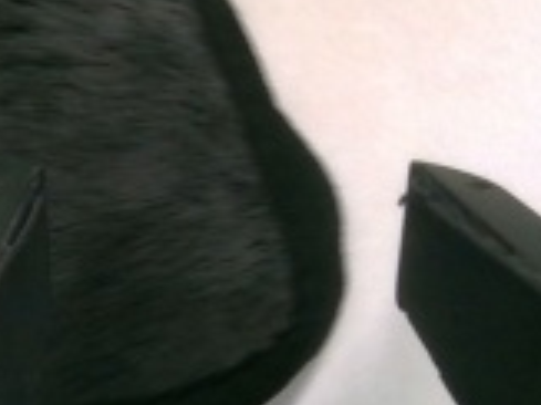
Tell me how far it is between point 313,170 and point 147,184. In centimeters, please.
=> 3.5 cm
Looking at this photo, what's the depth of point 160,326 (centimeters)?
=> 11.8 cm
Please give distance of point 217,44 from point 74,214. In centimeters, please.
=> 4.9 cm
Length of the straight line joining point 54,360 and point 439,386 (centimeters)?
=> 7.3 cm
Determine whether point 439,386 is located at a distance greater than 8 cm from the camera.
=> yes
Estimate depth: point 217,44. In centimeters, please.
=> 14.9 cm
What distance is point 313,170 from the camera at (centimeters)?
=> 14.7 cm
